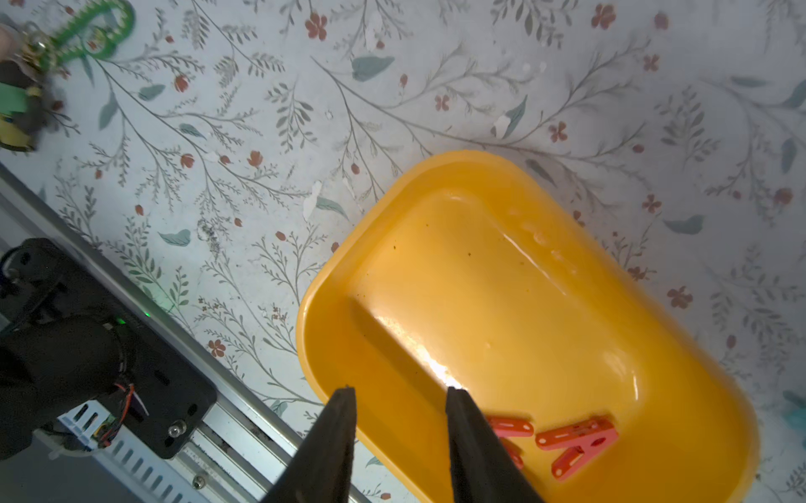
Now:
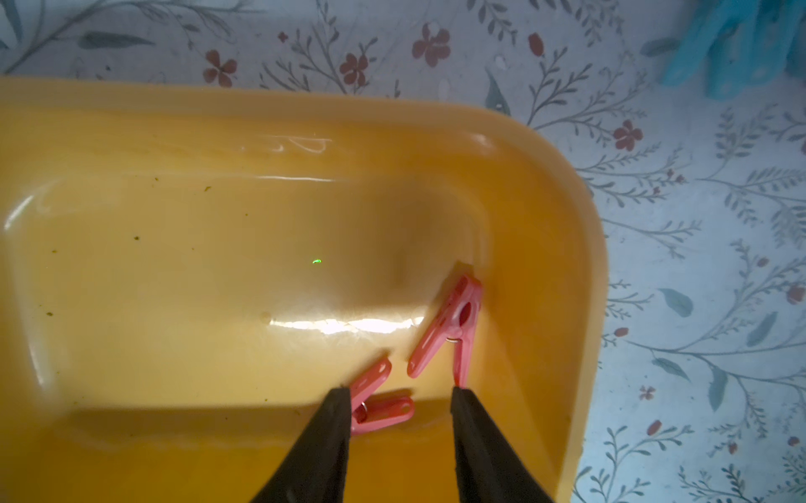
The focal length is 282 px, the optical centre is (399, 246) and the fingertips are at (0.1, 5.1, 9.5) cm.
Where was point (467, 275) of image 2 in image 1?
[612, 423]
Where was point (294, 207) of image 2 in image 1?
[551, 308]
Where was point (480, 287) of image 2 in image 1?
[616, 435]
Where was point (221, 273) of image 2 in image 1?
[489, 304]
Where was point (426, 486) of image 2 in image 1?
out of view
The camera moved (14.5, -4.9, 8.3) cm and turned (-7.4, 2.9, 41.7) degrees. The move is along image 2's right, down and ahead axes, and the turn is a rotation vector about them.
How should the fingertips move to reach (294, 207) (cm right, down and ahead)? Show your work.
In image 1: (551, 308)
Lens distortion: small
Without the rotation = (551, 308) rotated by (7.4, -2.9, -41.7) degrees = (525, 164)
Shift in x = 525 − 294 = 231 px
Pixels from centre = 525 − 399 = 126 px
Depth = (focal length × move right − pixels from centre × move ahead) / shift = (282 × 14.5 − 126 × 8.3) / 231 = (4089 − 1045.8) / 231 = 3043.2 / 231 = 13.2 cm
Right of the camera = (x − centre x) × depth / focal length = (294 − 399) × 13.2 / 282 = -4.9 cm
Down from the camera = (y − centre y) × depth / focal length = (207 − 246) × 13.2 / 282 = -1.8 cm
Offset = (right, down, depth) − fingertips = (-4.9, -1.8, 13.2) − (0.1, 5.1, 9.5) = (-5.0, -6.9, 3.7) cm
If I closed now, would that point be between the fingertips? no
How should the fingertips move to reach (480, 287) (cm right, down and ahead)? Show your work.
In image 1: (616, 435)
Lens distortion: small
Without the rotation = (616, 435) rotated by (7.4, -2.9, -41.7) degrees = (640, 215)
Shift in x = 640 − 480 = 160 px
Pixels from centre = 640 − 399 = 241 px
Depth = (focal length × move right − pixels from centre × move ahead) / shift = (282 × 14.5 − 241 × 8.3) / 160 = (4089 − 2000.3) / 160 = 2088.7 / 160 = 13.1 cm
Right of the camera = (x − centre x) × depth / focal length = (480 − 399) × 13.1 / 282 = 3.8 cm
Down from the camera = (y − centre y) × depth / focal length = (287 − 246) × 13.1 / 282 = 1.9 cm
Offset = (right, down, depth) − fingertips = (3.8, 1.9, 13.1) − (0.1, 5.1, 9.5) = (3.7, -3.2, 3.6) cm
If I closed now, would that point be between the fingertips? no
